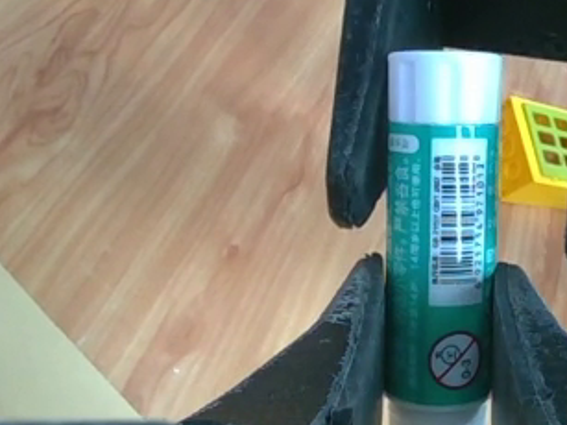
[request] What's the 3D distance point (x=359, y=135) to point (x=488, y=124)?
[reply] Roughly 0.8 inches in a straight line.
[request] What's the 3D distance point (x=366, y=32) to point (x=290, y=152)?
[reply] Roughly 11.8 inches in a straight line.
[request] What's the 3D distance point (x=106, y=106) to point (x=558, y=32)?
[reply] Roughly 9.9 inches in a straight line.
